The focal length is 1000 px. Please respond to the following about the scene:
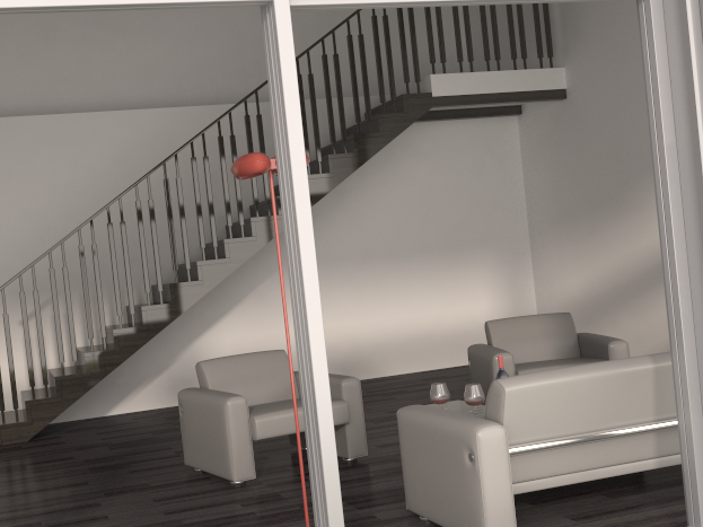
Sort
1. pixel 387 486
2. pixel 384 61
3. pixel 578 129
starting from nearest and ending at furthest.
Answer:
pixel 387 486 → pixel 578 129 → pixel 384 61

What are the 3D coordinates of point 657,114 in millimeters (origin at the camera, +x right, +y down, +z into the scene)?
(1182, -577, 4017)

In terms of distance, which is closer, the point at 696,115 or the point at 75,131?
the point at 696,115

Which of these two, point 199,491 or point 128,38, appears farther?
point 128,38

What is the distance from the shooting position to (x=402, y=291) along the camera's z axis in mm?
10841

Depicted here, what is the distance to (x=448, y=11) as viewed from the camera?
12.3m

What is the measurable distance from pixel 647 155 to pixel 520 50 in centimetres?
181

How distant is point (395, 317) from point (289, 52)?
7556mm

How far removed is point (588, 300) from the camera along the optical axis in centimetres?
1046

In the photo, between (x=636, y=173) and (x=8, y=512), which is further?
(x=636, y=173)

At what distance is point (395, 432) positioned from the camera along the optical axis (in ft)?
23.8

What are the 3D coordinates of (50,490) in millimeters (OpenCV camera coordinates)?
(-1938, 1462, 6274)

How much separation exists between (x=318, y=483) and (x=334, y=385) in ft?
9.50

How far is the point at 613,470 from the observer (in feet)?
14.7

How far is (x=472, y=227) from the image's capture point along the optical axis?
36.6ft

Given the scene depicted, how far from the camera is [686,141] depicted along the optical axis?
396cm

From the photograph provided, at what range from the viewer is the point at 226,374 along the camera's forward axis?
21.5 feet

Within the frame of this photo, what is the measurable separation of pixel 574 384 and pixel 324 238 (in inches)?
253

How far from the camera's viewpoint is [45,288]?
952 cm

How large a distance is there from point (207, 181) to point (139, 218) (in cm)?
72

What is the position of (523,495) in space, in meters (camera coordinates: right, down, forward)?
(0.86, 1.17, 5.09)

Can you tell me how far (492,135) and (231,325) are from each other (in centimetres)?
363

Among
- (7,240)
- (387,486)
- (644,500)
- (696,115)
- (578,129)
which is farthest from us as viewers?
(578,129)
